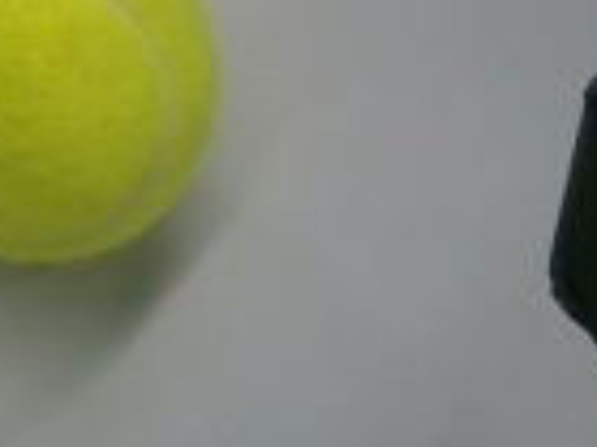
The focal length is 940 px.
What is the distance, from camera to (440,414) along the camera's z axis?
0.203 m

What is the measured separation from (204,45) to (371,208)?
2.77 inches

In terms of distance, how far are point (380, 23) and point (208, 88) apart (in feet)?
0.321

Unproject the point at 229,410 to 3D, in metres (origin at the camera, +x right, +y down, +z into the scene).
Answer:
(-0.014, 0.037, 0.187)

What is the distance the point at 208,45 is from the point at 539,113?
11.5cm

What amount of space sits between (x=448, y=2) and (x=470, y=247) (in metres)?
0.077

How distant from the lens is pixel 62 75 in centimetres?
14.4

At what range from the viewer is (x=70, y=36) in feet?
0.475

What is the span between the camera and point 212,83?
0.172 metres

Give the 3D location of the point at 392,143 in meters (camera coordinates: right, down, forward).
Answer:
(0.022, -0.019, 0.235)

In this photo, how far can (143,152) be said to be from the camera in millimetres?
156

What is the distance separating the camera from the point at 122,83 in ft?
0.490

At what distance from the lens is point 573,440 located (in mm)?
210

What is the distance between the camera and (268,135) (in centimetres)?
22.4

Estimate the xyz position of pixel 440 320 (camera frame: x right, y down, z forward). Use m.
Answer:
(0.030, 0.021, 0.214)

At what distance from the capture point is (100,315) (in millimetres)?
188
